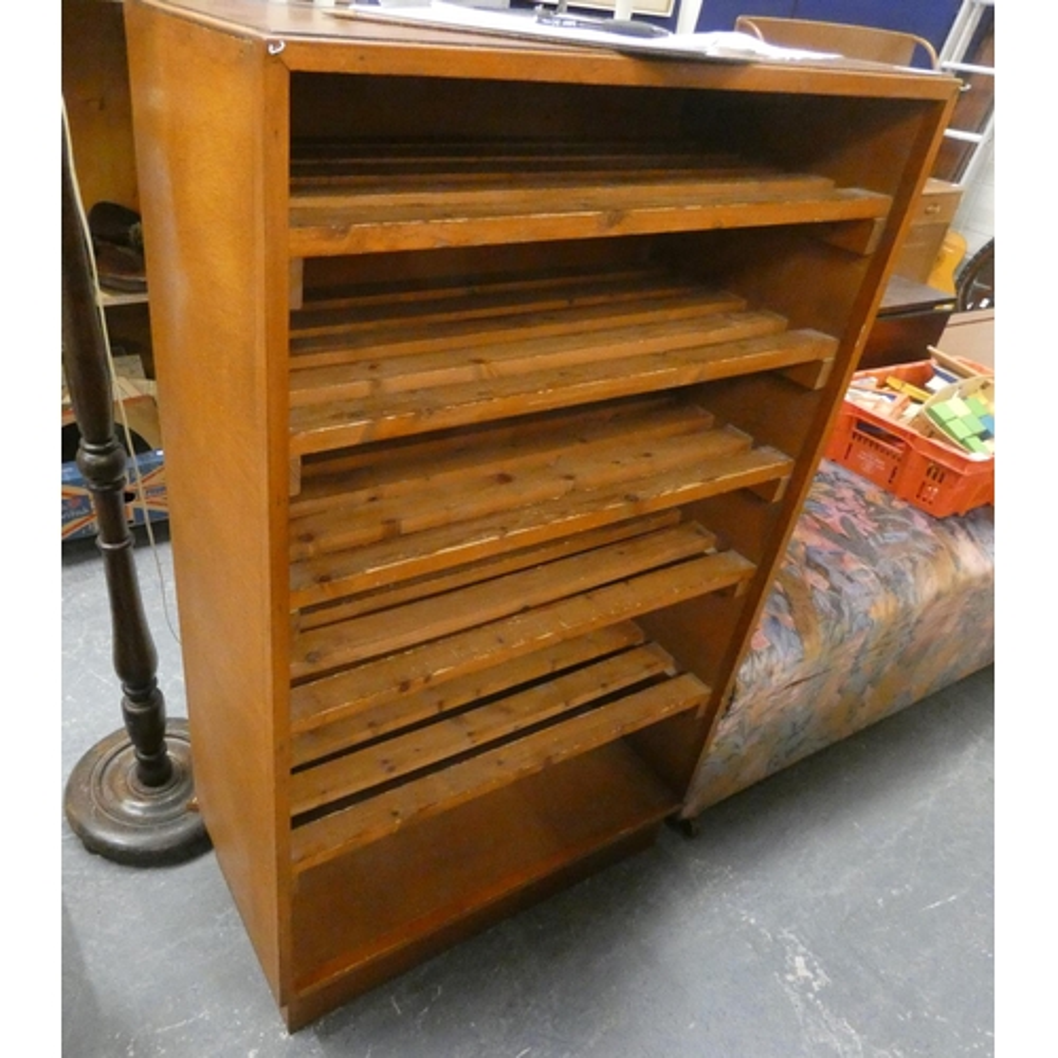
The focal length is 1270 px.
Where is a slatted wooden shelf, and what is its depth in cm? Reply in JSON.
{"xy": [544, 202], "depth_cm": 150.6}
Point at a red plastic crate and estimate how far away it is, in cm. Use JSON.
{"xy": [910, 453], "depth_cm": 253.2}
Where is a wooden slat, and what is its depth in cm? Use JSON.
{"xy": [563, 216], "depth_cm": 148.1}
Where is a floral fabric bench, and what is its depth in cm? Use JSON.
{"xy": [851, 629], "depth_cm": 229.8}
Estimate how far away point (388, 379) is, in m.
1.520
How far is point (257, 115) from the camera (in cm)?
131.4
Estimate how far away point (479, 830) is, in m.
2.200
